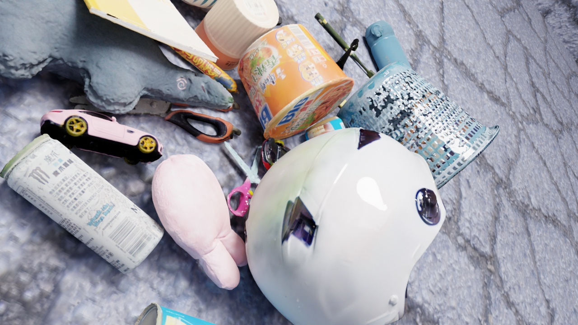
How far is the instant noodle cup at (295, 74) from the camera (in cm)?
60.3
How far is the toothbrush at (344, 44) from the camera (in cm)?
85.9
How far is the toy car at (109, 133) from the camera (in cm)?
43.9
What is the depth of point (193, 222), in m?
0.437
